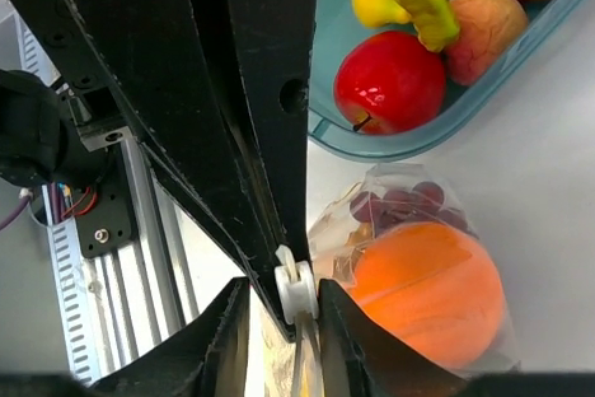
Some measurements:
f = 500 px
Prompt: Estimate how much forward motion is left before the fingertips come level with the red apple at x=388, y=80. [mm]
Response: 216 mm.

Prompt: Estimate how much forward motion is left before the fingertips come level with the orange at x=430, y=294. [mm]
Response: 47 mm.

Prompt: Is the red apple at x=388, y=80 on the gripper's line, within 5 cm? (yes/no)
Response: No.

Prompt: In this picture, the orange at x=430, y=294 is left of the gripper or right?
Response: Right.

